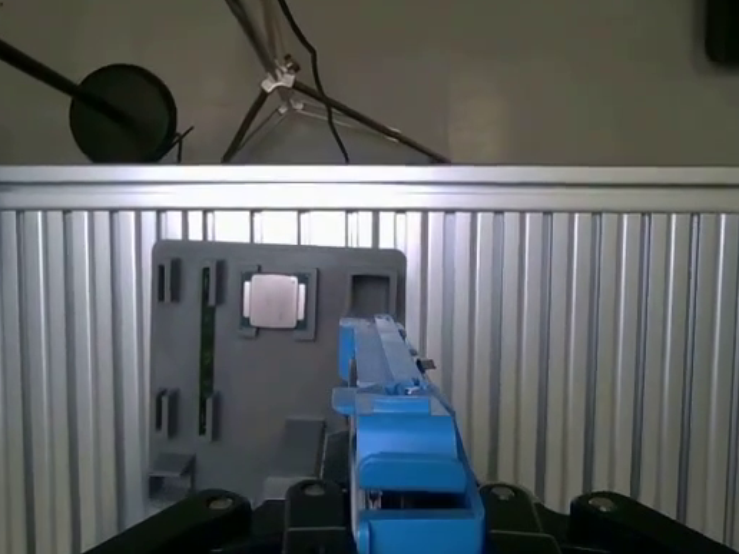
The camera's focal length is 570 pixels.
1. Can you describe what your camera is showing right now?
A blue and black gripper reaches over a ribbed metal table holding a grey fixture with a square chip and a narrow green stick, with stand legs on the floor beyond.
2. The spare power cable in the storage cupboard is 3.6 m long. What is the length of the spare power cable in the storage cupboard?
3.6 m
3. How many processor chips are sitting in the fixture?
There is one processor chip in the fixture.
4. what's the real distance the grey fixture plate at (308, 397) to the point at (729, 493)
Best guess: 36 centimeters.
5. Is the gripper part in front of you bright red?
No, the gripper part in front of you is blue.
